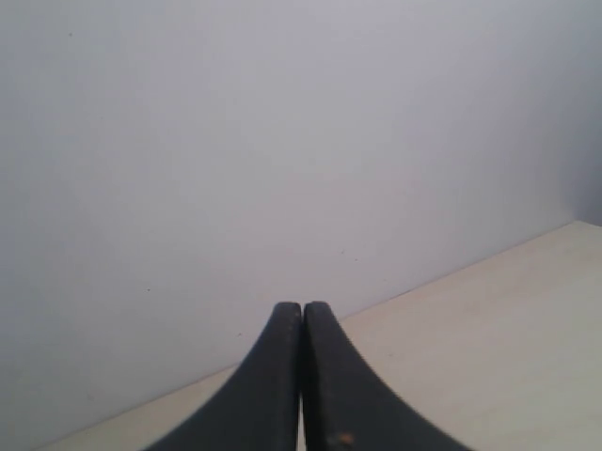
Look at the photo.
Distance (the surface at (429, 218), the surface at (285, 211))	20 cm.
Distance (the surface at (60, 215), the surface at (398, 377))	46 cm.
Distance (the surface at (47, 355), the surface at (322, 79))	53 cm.
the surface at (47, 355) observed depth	64 cm.
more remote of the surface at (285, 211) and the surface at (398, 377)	The surface at (285, 211).
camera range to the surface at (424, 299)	64 cm.
